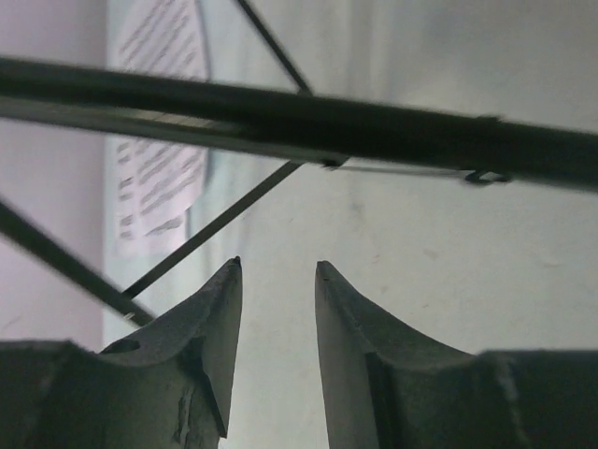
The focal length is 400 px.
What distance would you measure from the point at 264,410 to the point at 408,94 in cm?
25.9

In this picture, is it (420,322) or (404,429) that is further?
(420,322)

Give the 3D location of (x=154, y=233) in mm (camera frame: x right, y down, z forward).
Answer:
(-172, 11, 472)

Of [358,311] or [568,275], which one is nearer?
[358,311]

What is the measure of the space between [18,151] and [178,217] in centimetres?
36.1

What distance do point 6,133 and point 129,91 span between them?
644mm

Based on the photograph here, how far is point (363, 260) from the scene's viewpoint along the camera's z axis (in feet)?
0.83

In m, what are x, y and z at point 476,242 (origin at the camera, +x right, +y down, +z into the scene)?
(0.088, 0.009, 0.203)

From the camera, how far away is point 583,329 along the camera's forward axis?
0.17 m

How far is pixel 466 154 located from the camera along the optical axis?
8.8 centimetres

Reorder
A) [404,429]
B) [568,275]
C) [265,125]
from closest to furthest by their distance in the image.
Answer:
[404,429]
[265,125]
[568,275]

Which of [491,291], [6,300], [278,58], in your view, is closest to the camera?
[491,291]

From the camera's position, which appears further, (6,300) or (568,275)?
(6,300)

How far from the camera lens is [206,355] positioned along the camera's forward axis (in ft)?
0.25

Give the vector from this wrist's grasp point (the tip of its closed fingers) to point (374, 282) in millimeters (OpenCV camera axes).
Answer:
(54, 18, 98)

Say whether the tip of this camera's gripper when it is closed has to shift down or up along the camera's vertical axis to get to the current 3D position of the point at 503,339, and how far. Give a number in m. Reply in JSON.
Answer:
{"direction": "down", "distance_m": 0.037}

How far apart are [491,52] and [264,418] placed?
0.30 meters

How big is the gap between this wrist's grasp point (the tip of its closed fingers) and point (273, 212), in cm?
17.0

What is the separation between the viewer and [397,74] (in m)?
0.24

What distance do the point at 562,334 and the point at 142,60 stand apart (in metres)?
0.52

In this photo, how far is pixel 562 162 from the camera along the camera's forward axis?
3.44 inches

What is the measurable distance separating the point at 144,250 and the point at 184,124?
1.438 feet

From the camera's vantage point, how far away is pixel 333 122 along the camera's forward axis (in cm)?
8.8

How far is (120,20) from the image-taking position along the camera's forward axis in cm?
56.4

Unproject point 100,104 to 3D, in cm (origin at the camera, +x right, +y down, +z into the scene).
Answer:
(-4.7, -2.8, 9.3)

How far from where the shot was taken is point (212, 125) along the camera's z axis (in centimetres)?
9.1

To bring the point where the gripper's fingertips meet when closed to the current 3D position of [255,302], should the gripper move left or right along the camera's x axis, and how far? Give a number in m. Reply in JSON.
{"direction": "left", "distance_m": 0.028}
